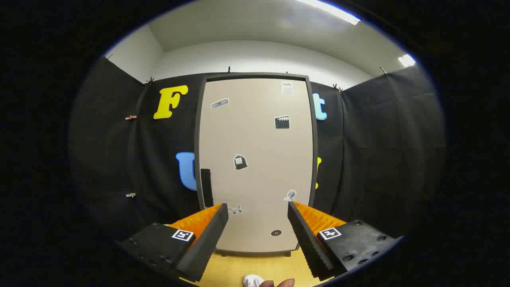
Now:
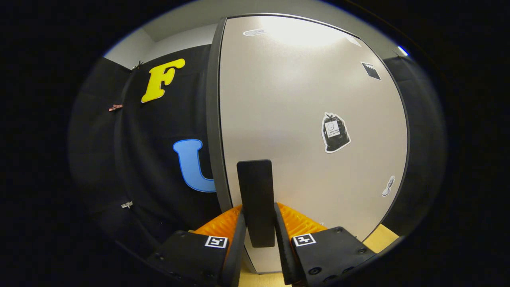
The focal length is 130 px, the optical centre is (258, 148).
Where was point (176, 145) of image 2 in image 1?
[178, 155]
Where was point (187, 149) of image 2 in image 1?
[185, 159]
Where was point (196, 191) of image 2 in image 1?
[190, 190]
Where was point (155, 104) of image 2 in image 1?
[164, 121]
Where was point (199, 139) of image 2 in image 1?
[193, 153]
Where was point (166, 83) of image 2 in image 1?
[173, 106]
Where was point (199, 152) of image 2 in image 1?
[193, 162]
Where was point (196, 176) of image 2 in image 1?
[190, 179]
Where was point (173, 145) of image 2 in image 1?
[176, 155]
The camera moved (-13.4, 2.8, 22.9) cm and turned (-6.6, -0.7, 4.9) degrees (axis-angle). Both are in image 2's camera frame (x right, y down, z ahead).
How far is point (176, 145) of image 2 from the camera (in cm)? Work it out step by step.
In image 1: (178, 155)
Lens distortion: too large to triangulate
Estimated depth ~ 50.4 cm
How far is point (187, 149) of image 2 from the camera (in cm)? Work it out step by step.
In image 1: (185, 159)
Lens distortion: too large to triangulate
Estimated depth ~ 50.7 cm
